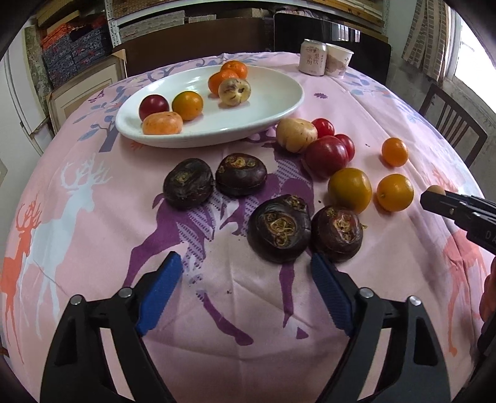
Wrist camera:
Prompt: If this image were projected onto a see-through screen, is the paper cup on the left or right for viewers on the projector's side?
Response: right

Prompt: Starting your eye at the tan fruit at <235, 91> in the image and moving it to the paper cup, does your gaze move right or left?
Response: right

